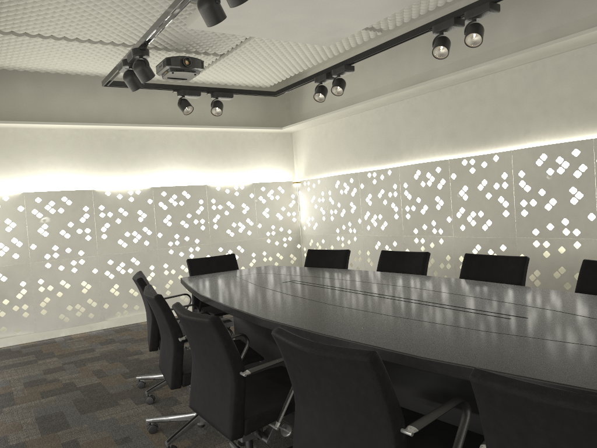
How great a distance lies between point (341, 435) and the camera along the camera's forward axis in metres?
1.39

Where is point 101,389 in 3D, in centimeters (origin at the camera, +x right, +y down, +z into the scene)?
(-130, 109, 340)

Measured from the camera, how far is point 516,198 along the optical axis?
383cm

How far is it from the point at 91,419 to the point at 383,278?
1.83 meters

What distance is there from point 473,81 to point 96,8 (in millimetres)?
2845

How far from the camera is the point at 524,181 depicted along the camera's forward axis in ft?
12.3

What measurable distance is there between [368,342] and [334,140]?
4.29m

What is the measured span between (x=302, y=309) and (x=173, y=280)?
3494mm

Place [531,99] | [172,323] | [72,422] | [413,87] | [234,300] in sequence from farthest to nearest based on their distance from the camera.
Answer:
1. [413,87]
2. [531,99]
3. [72,422]
4. [234,300]
5. [172,323]

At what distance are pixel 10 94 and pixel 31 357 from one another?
7.92ft

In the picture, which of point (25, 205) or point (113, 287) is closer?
point (25, 205)

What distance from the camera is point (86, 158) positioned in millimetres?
5177

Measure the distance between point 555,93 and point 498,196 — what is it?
0.83m

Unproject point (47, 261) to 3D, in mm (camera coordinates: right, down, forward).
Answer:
(-2363, 349, 4868)

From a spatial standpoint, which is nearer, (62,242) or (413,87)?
(413,87)

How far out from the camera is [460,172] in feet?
14.0

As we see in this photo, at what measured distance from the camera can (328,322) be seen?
78.5 inches

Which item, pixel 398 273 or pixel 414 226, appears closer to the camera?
pixel 398 273

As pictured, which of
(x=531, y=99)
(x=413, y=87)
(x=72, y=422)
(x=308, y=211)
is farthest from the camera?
(x=308, y=211)

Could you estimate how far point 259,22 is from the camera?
2899mm

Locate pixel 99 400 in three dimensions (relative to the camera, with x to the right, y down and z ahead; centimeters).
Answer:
(-123, 109, 320)

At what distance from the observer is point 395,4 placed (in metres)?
2.78

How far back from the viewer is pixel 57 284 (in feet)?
16.1
